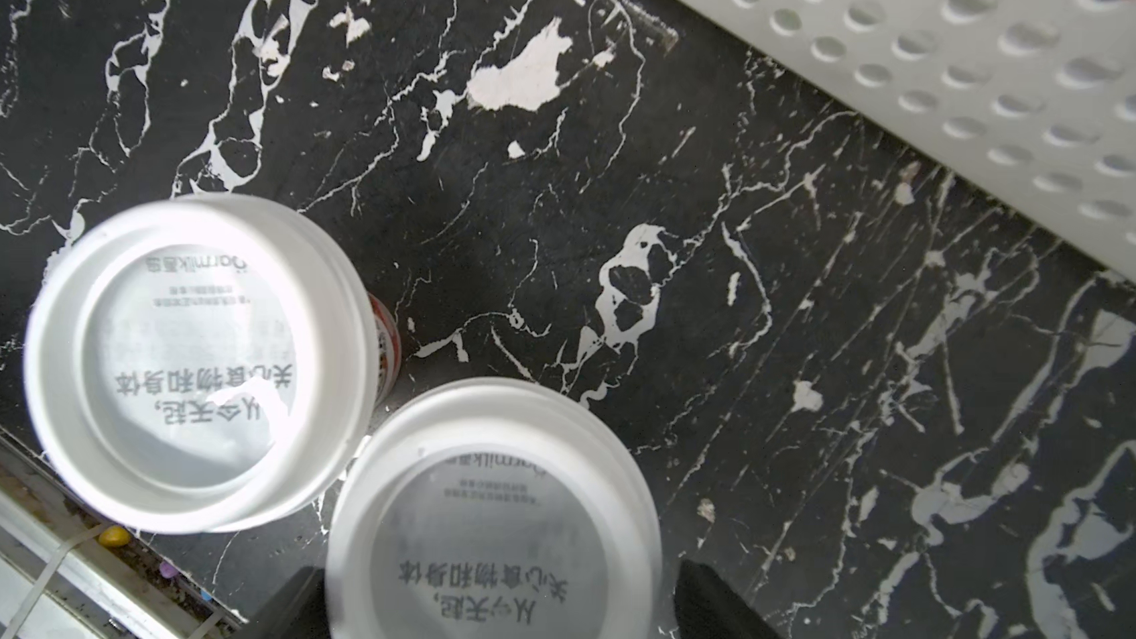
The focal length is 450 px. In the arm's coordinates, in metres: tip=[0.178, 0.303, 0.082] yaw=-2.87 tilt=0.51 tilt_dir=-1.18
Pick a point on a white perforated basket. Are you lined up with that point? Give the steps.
White perforated basket: at (996, 53)
Where the gripper would land: (509, 581)
Offset right in the picture ≈ 0.116 m
Offset up in the picture ≈ 0.115 m
Picture right, in the arm's axes = (cos(yaw), sin(yaw)) = (cos(-2.87), sin(-2.87)) = (-0.963, -0.268)
Picture up, in the arm's axes = (-sin(yaw), cos(yaw)) = (0.268, -0.963)
Move = offset right * picture right + offset up * picture up = 0.116 * (-0.963, -0.268) + 0.115 * (0.268, -0.963) = (-0.081, -0.142) m
New position = tip + move = (0.178, 0.303) + (-0.081, -0.142) = (0.097, 0.161) m
Length of the move = sqrt((-0.081)^2 + (-0.142)^2) = 0.163 m
Lined up (within 0.02 m)? 0.163 >= 0.02, so no
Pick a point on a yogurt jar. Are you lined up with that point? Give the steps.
Yogurt jar: at (214, 344)
Where the gripper would land: (509, 581)
Offset right in the picture ≈ -0.069 m
Offset up in the picture ≈ 0.047 m
Picture right, in the arm's axes = (cos(yaw), sin(yaw)) = (cos(-2.87), sin(-2.87)) = (-0.963, -0.268)
Picture up, in the arm's axes = (-sin(yaw), cos(yaw)) = (0.268, -0.963)
Move = offset right * picture right + offset up * picture up = -0.069 * (-0.963, -0.268) + 0.047 * (0.268, -0.963) = (0.079, -0.027) m
New position = tip + move = (0.178, 0.303) + (0.079, -0.027) = (0.257, 0.276) m
Length of the move = sqrt(0.079^2 + (-0.027)^2) = 0.083 m
Lined up (within 0.02 m)? 0.083 >= 0.02, so no
